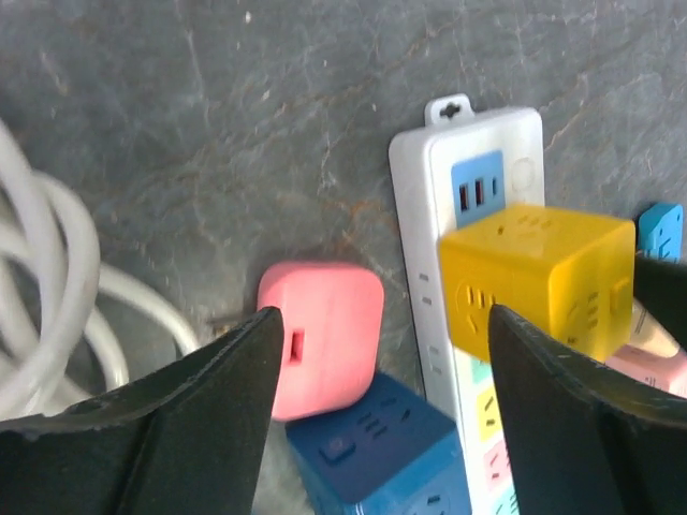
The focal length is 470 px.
the pink cube at pixel (322, 338) ↔ the spot at (351, 143) distance - 8.5 cm
deeper of the spot at (513, 24) and the pink cube at pixel (322, 338) - the spot at (513, 24)
the spot at (685, 212)/the spot at (92, 215) closer to camera - the spot at (92, 215)
the spot at (517, 119) distance from viewpoint - 21.3 cm
d(the spot at (92, 215), the spot at (82, 377)) - 5.7 cm
estimated 3D distance, the spot at (513, 24) to the spot at (517, 119) - 6.5 cm
Euclidean distance the spot at (685, 212) to the spot at (305, 171) - 39.6 cm
